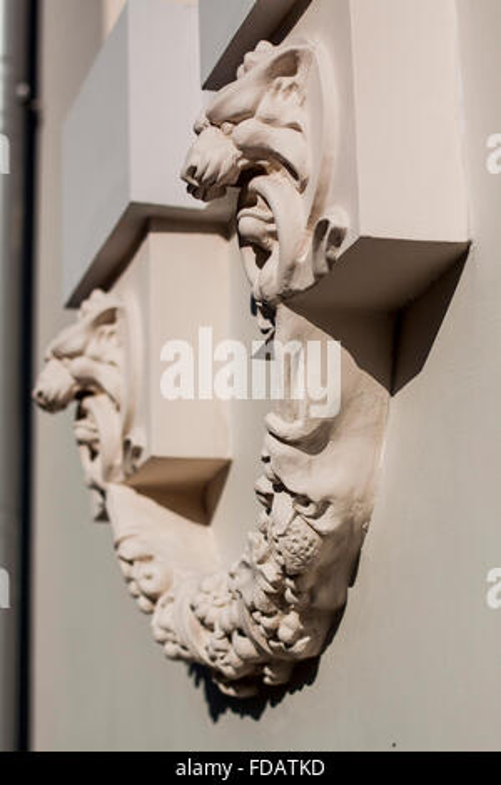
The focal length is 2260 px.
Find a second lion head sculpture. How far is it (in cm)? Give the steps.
Location: (276, 167)
Edges: (266, 44), (283, 298)
Size in pixels = √((283 − 266)² + (298 − 44)²) = 255 px
Real size ≈ 33.0 cm
Depth = focal length × real size / size in pixels = 2260 × 33.0 / 255 = 292.5 cm
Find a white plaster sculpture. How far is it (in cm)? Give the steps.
Location: (296, 448)
Edges: (236, 693), (271, 47)
Size in pixels = √((271 − 236)² + (693 − 47)²) = 647 px
Real size ≈ 85.0 cm
Depth = focal length × real size / size in pixels = 2260 × 85.0 / 647 = 296.9 cm
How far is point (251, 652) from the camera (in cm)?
322.3
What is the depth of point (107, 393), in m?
3.740
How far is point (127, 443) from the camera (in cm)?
367.8
